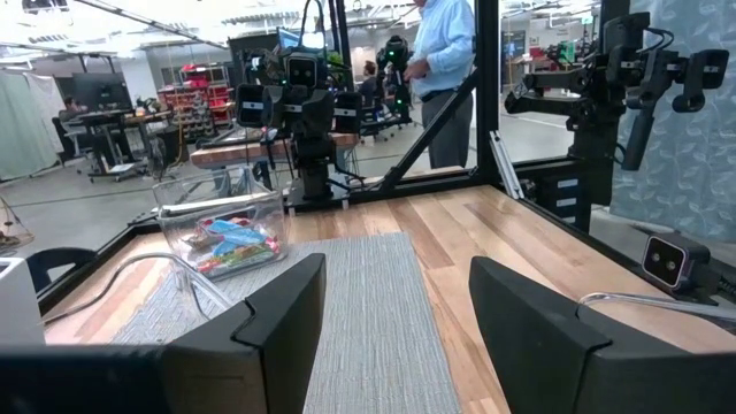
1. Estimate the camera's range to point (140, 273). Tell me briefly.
Point (140, 273) appears at a camera distance of 23.2 inches.
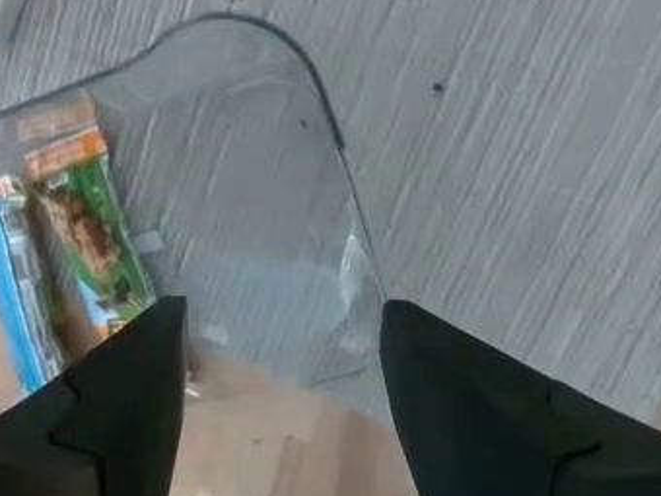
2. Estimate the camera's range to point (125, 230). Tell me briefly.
Point (125, 230) appears at a camera distance of 11.7 inches.
